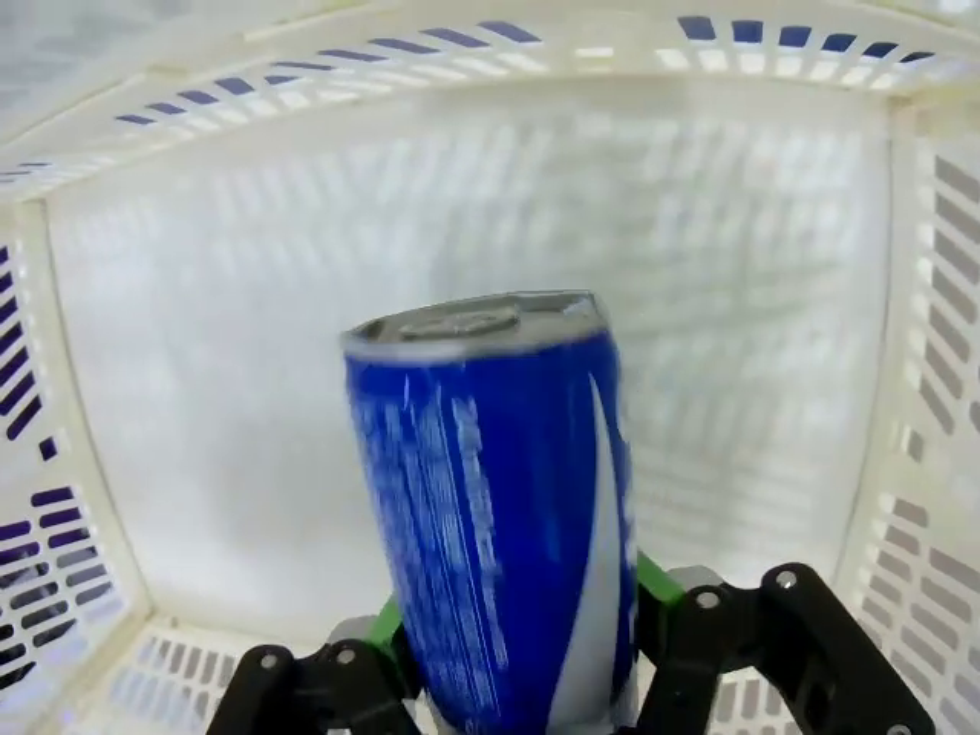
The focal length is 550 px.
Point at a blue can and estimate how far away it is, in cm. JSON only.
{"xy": [484, 398], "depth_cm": 7.6}
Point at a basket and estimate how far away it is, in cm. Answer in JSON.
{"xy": [239, 179], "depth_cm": 17.1}
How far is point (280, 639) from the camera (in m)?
0.254
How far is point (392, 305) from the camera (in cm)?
18.2
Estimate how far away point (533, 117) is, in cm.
15.4
